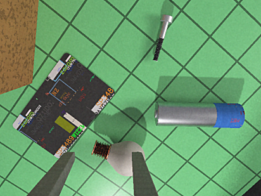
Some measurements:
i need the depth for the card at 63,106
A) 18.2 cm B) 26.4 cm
A
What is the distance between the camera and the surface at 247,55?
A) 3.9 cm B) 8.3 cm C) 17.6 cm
C
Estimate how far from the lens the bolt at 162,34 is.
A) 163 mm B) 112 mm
A
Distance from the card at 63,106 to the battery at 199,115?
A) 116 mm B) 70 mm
A
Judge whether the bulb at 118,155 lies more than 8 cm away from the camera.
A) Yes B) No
A
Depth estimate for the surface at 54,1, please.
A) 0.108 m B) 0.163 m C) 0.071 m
B
